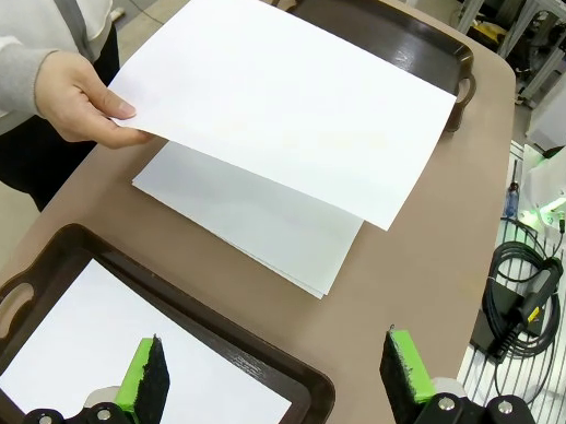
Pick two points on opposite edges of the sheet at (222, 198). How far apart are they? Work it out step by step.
Actual span ≈ 29.6 cm
Edge pixels: (150, 163), (343, 259)
Span in pixels = √((343 − 150)² + (259 − 163)²) = 216 px
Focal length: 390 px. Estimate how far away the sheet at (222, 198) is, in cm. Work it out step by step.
Depth = focal length × actual span ÷ span in pixels = 390 × 29.6 ÷ 216 = 53.4 cm
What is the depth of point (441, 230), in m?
0.542
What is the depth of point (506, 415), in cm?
8.8
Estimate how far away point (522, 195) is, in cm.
74.8
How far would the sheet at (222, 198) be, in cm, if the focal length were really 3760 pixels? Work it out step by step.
Depth = focal length × actual span ÷ span in pixels = 3760 × 29.6 ÷ 216 = 515.3 cm
